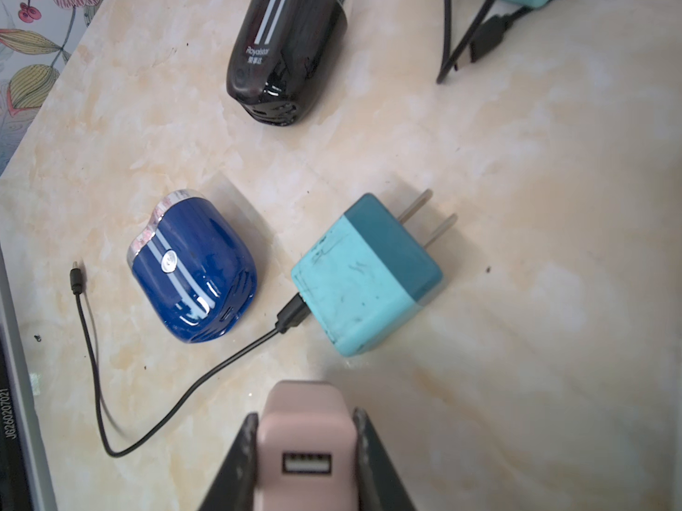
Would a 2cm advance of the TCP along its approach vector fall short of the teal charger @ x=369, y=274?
Yes.
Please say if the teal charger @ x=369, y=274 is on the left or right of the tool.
Confirmed: right.
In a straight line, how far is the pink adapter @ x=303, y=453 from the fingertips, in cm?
Approximately 2cm.
